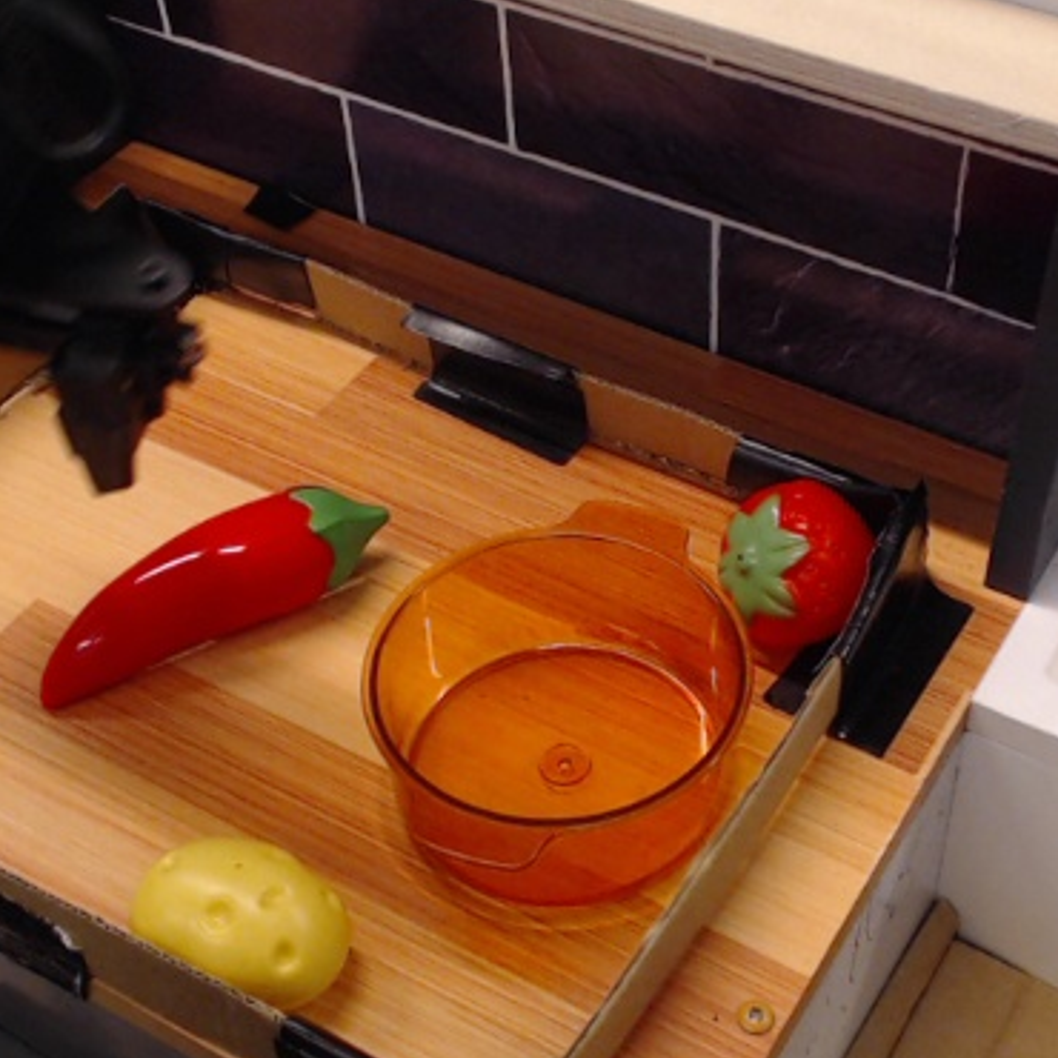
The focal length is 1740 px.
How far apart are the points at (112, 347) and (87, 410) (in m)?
0.018
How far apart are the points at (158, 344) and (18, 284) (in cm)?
3.0
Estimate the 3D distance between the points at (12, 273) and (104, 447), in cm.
4.8
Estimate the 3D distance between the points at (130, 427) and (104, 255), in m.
0.041
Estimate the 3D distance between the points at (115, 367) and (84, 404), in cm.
1.5
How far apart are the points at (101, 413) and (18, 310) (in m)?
0.027
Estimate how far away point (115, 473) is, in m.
0.390
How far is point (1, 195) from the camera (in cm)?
34.6
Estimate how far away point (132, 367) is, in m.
0.365
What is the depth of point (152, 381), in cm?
39.6
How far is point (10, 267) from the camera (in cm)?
34.7
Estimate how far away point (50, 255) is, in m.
0.349
